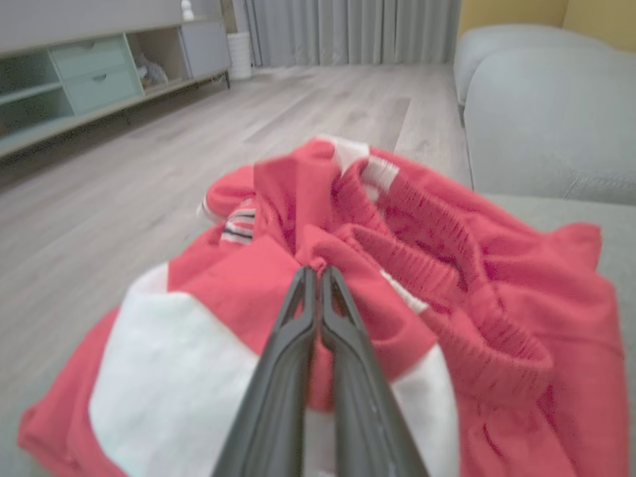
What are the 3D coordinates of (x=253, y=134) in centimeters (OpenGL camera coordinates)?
(-33.3, 53.6, -169.5)

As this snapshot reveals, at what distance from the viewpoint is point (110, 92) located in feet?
5.652

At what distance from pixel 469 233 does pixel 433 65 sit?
3380mm

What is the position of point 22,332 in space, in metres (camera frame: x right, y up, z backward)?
(-0.686, -0.218, -0.714)

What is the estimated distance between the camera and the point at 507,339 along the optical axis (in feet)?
0.396

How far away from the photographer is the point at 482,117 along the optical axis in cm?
89.4

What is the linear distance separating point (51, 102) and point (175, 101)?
1.022 m

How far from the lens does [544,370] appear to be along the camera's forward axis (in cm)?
10.1

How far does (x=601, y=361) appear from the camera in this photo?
105mm

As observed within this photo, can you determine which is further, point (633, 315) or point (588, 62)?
point (588, 62)

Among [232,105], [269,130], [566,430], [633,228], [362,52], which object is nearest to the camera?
[566,430]

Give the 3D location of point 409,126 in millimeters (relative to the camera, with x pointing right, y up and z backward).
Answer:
(464, 567, -1652)

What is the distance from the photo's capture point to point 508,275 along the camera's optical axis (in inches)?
5.72

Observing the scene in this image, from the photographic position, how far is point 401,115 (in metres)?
1.812

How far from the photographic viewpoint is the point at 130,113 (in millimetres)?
2253

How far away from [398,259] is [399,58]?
3.627 metres

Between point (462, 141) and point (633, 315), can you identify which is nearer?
point (633, 315)

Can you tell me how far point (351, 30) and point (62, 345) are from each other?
3489 millimetres

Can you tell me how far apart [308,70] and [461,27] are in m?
1.437

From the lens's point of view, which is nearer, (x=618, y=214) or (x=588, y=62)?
(x=618, y=214)

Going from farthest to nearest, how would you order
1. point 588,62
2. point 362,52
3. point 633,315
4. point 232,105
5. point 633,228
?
1. point 362,52
2. point 232,105
3. point 588,62
4. point 633,228
5. point 633,315

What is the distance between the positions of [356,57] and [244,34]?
1.135m

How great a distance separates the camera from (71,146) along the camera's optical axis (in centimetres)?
177.7
